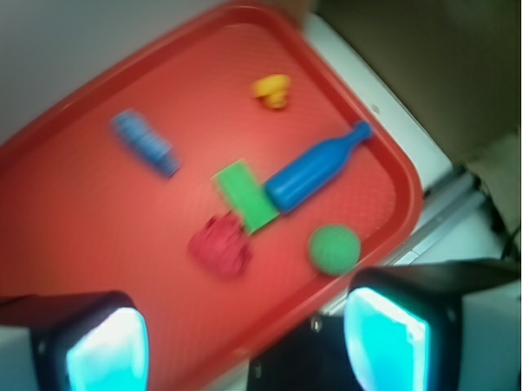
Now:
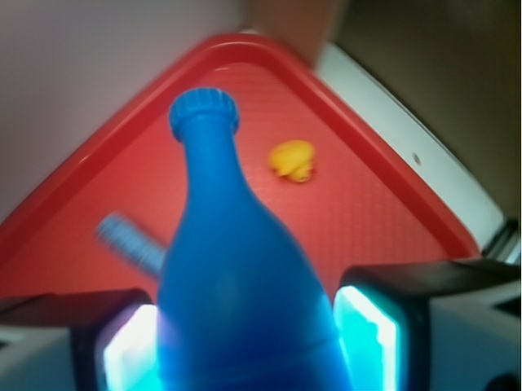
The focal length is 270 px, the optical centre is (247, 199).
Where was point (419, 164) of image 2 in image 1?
[378, 113]
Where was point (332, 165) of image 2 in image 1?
[306, 103]
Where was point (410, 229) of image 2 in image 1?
[363, 158]
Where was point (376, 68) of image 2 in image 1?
[351, 37]
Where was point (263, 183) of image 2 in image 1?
[249, 109]
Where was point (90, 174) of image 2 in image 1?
[115, 89]
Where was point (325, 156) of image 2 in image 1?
[301, 96]
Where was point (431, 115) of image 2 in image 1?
[391, 74]
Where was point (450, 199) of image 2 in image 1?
[402, 143]
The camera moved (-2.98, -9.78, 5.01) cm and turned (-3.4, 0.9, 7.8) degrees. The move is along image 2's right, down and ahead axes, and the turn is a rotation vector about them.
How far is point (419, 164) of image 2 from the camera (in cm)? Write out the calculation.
Same point in image 1: (378, 113)
Lens distortion: too large to triangulate
Depth by eye ≈ 23.4 cm
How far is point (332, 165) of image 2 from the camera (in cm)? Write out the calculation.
Same point in image 1: (306, 103)
Lens distortion: small
With the camera's turn undone = (306, 103) rotated by (3.4, -0.9, -7.8) degrees = (288, 78)
Shift in y = 78 − 165 = -87 px
Pixels from centre = 78 − 199 = -121 px
Depth = (focal length × move down − pixels from centre × move ahead) ÷ shift = (270 × (-9.78) − (-121) × 5.01) ÷ (-87) = (-2640.6 − (-606.21)) ÷ (-87) = -2034.39 ÷ (-87) = 23.4 cm
